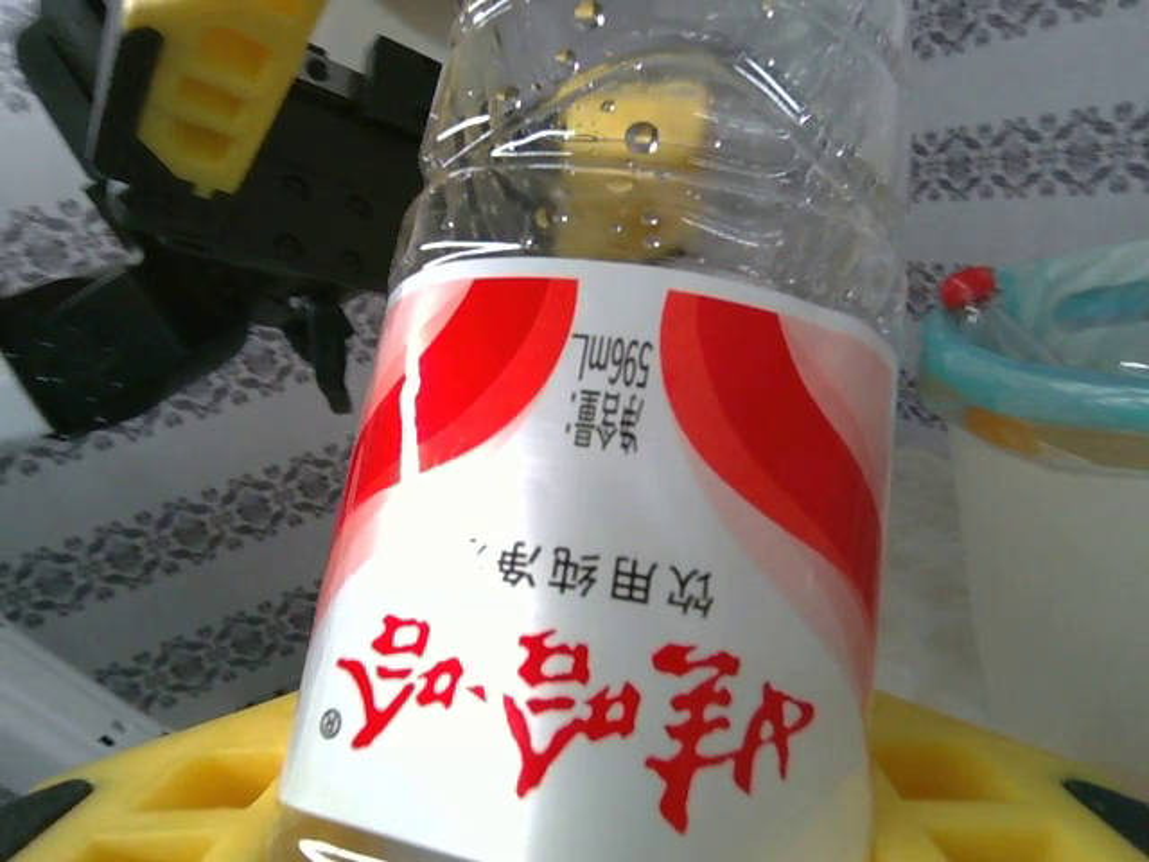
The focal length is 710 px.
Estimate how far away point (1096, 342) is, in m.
0.486
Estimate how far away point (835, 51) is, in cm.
7.5
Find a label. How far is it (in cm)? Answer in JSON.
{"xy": [629, 539], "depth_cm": 5.3}
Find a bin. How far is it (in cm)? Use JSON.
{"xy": [1060, 449], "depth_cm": 31.8}
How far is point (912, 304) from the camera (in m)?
0.807
